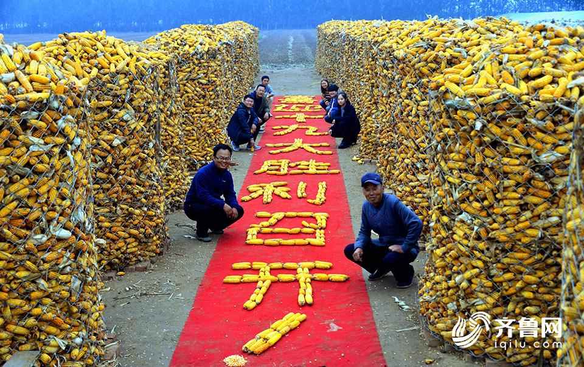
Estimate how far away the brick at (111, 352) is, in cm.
673.0
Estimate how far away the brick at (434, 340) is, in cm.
678.5
